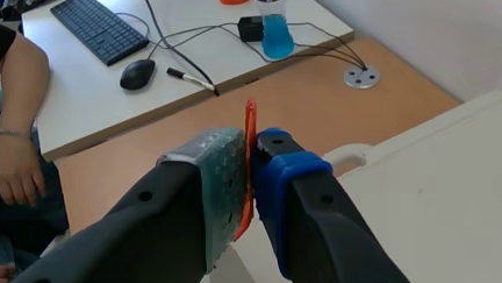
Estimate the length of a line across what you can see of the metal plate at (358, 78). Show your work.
Actual span ≈ 7.2 cm
Edge pixels: (344, 80), (379, 75)
Apparent span = √((379 − 344)² + (80 − 75)²) = 35 px
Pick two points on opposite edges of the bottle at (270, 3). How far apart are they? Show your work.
Actual span ≈ 5.7 cm
Edge pixels: (259, 6), (286, 1)
Apparent span = √((286 − 259)² + (6 − 1)²) = 27 px
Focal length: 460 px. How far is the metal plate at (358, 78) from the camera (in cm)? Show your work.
Depth = focal length × actual span ÷ apparent span = 460 × 7.2 ÷ 35 = 94.6 cm
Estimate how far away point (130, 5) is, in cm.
124.5
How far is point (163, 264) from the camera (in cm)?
8.7
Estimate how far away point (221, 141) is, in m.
0.116
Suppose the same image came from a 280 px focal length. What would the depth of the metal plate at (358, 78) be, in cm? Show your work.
Depth = focal length × actual span ÷ apparent span = 280 × 7.2 ÷ 35 = 57.6 cm
